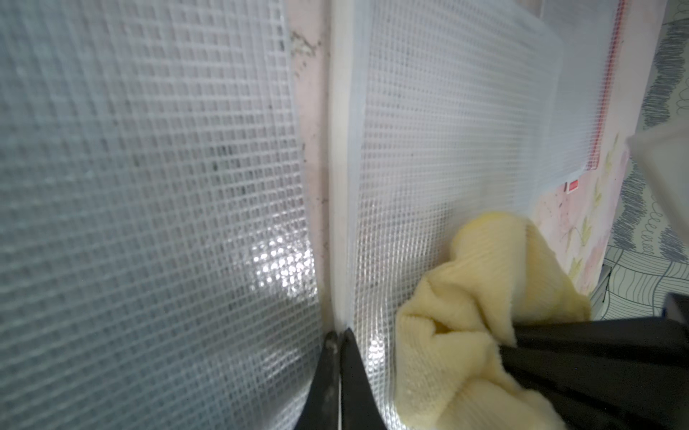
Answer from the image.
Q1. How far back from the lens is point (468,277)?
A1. Roughly 99 millimeters

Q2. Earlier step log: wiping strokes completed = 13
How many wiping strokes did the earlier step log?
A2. 13 strokes

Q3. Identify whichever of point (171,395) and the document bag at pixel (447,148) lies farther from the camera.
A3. The document bag at pixel (447,148)

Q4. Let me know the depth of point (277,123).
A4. Roughly 66 millimeters

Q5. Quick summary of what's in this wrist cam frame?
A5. A close-up of translucent white sheets or pouches with a grid texture on a pinkish patterned surface, with black gripper fingers and a bunched-up yellow cloth at the lower right.

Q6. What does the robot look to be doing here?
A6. Probably wiping the grid-textured items with a cloth

